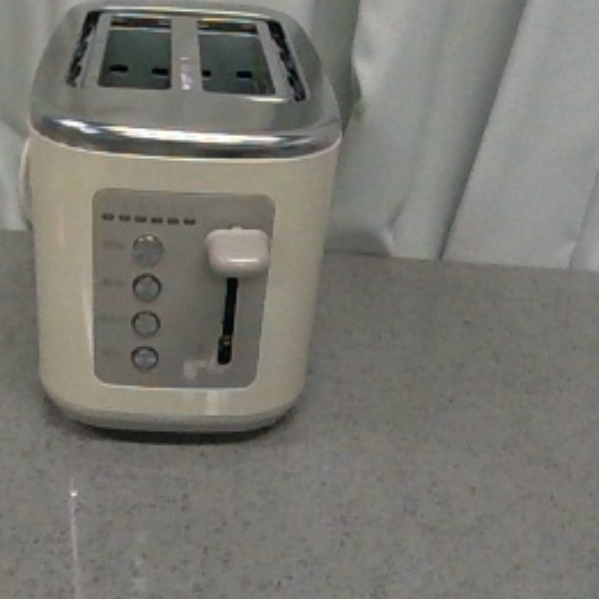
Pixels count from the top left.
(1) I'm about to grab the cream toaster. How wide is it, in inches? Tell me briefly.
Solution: It measures about 5.7 in.
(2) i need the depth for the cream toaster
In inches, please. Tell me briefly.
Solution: About 18.1 in from the camera.
